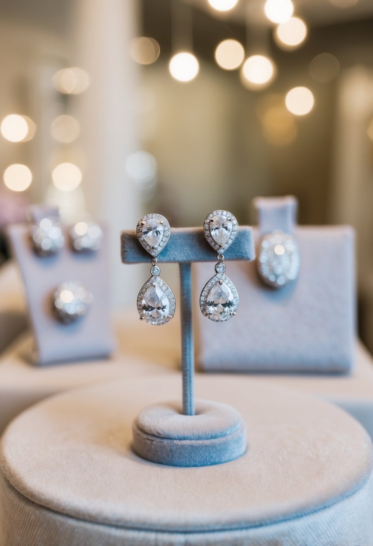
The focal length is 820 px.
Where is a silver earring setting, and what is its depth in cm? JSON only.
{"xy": [219, 283], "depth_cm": 23.5}
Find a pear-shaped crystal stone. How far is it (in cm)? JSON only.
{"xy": [155, 305], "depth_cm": 23.4}
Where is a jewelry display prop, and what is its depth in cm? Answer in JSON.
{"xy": [203, 417], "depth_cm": 24.4}
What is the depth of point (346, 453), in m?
0.24
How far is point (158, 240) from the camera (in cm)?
23.1
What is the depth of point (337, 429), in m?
0.26
